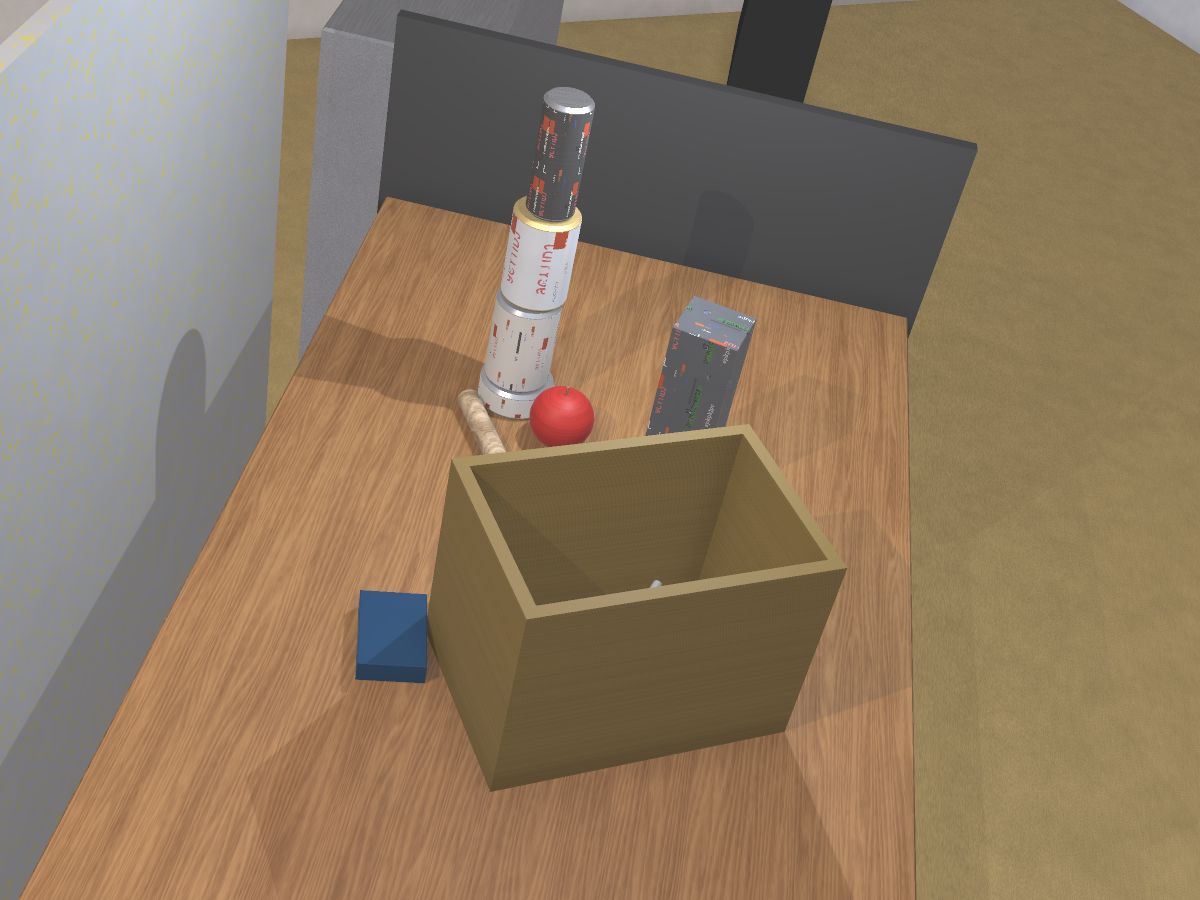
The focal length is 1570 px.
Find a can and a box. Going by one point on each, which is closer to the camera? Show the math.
Can: at (539, 259), depth ≈ 167.1 cm
Box: at (391, 637), depth ≈ 147.7 cm
Depths: 147.7 < 167.1
Closer to the camera: box
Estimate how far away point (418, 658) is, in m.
1.462
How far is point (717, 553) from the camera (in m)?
1.567
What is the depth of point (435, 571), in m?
1.470
